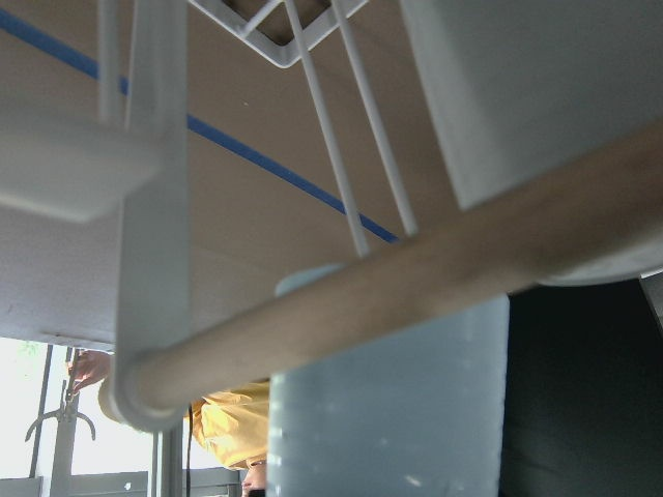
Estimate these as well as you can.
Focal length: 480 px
Prompt: Is it more than 420 millimetres from the camera to the surface at <412, 159>?
Response: no

Prompt: Check whether the distance from the camera to the person at <227, 425> exceeds 640 millimetres.
Response: yes

Prompt: For the log: distance between the person at <227, 425> and the surface at <487, 386>?
Response: 1568 millimetres

Prompt: camera to the surface at <620, 27> distance pls
Response: 83 millimetres

Prompt: Given the surface at <61, 295> and the pale blue IKEA cup at <383, 414>, return the one farther from the camera.
Response: the surface at <61, 295>

Prompt: Checking: how far is the surface at <172, 98> from my camera right now?
Response: 154 millimetres

Prompt: Work out how far the surface at <271, 128> is from the camera's viewpoint.
Response: 283 millimetres

Prompt: Tell me the distance between the camera and the surface at <487, 386>.
Response: 111 millimetres

